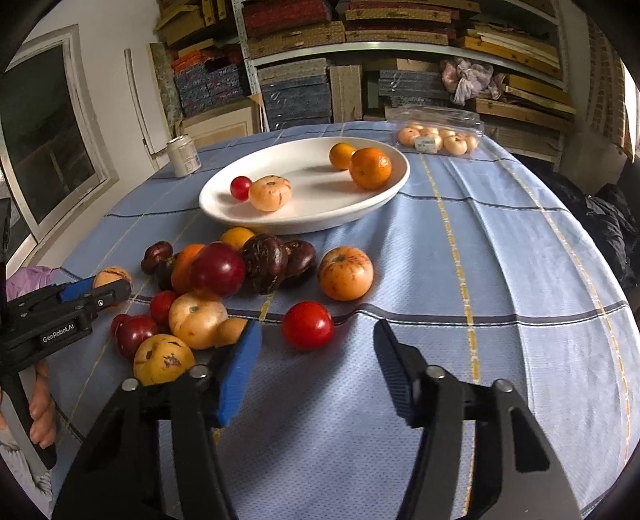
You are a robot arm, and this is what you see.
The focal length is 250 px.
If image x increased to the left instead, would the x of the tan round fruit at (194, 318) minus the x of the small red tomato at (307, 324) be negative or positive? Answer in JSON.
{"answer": "positive"}
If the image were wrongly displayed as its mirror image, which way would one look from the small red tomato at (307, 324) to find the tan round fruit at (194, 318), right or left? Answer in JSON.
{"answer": "right"}
